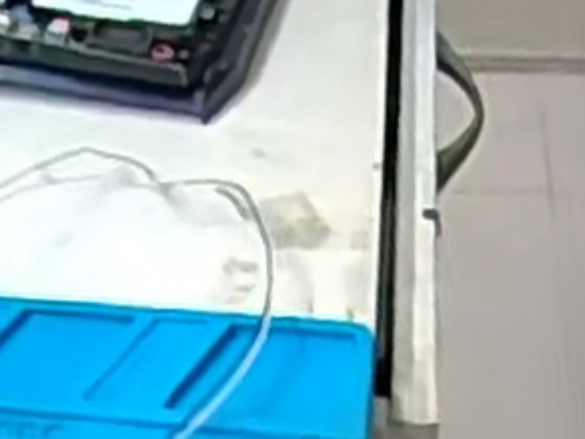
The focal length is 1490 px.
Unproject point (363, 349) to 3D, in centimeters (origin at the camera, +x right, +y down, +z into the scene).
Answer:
(2.2, 4.2, 49.9)

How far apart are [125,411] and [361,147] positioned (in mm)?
157

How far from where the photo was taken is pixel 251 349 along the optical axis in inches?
19.30

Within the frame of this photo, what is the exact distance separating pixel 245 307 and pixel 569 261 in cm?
112.7

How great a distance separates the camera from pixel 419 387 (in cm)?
52.0

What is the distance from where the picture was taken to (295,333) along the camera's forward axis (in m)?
0.50

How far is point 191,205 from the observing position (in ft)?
1.84

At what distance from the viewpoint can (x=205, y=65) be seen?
1.978ft

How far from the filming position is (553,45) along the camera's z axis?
192.3cm

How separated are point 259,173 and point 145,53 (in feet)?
0.24

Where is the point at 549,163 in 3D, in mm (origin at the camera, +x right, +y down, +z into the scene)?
(283, -64, 1726)

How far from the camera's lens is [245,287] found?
1.742ft

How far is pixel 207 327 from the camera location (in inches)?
19.92

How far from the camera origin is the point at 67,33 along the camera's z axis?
2.003 feet

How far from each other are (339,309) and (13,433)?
0.403ft

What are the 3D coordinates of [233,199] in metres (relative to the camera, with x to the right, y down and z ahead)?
(-0.022, -0.007, 0.550)
